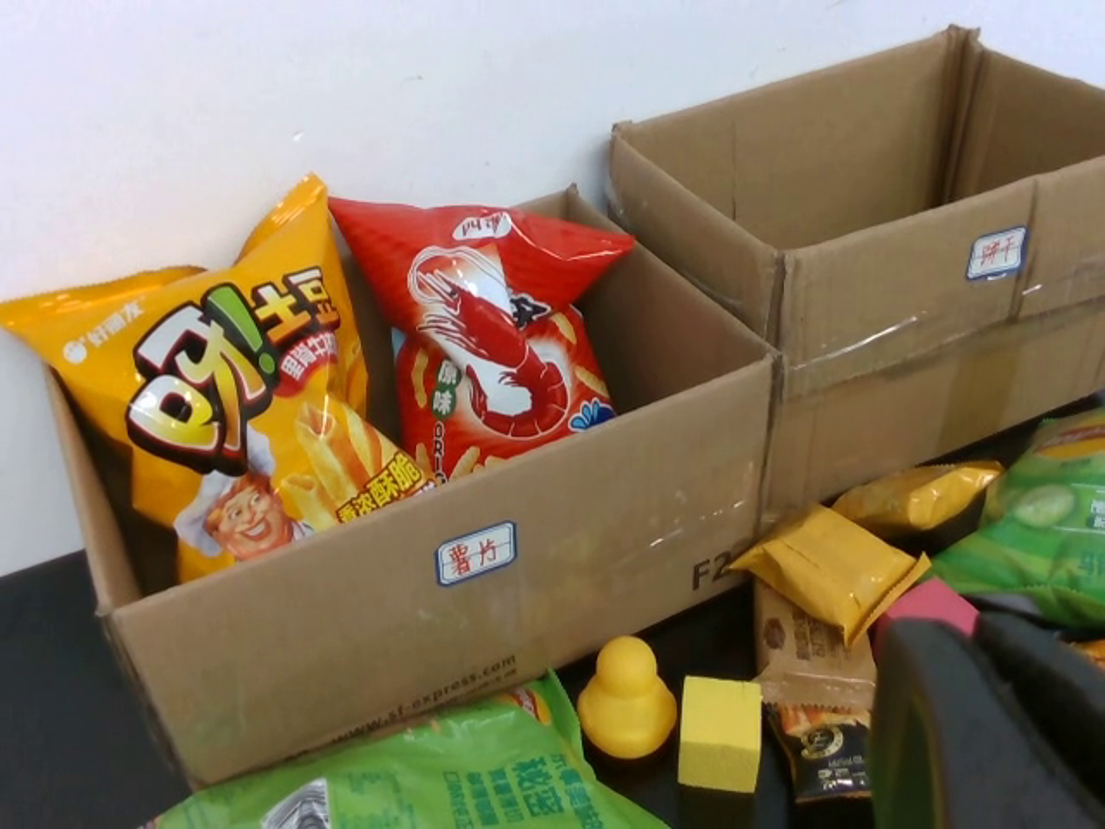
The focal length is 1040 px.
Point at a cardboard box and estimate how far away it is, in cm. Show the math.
Pixel: (872, 156)
Edge pixels: (834, 67), (946, 450)
Size in the image = sqrt((946 - 834)^2 + (450 - 67)^2) = 399 px
Physical size ≈ 25.9 cm
Depth = focal length * physical size / size in the image = 1040 * 25.9 / 399 = 67.5 cm
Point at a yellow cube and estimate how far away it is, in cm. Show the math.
Pixel: (719, 733)
Edge pixels: (717, 787), (724, 680)
Size in the image = sqrt((724 - 717)^2 + (787 - 680)^2) = 107 px
Physical size ≈ 4.8 cm
Depth = focal length * physical size / size in the image = 1040 * 4.8 / 107 = 46.7 cm
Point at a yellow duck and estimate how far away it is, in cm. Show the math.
Pixel: (627, 707)
Edge pixels: (599, 653), (647, 753)
Size in the image = sqrt((647 - 599)^2 + (753 - 653)^2) = 111 px
Physical size ≈ 5.2 cm
Depth = focal length * physical size / size in the image = 1040 * 5.2 / 111 = 48.7 cm
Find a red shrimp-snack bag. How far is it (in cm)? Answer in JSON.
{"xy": [477, 285], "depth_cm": 54.3}
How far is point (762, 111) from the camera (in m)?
0.672
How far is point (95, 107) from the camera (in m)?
0.504
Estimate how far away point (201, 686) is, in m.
0.414
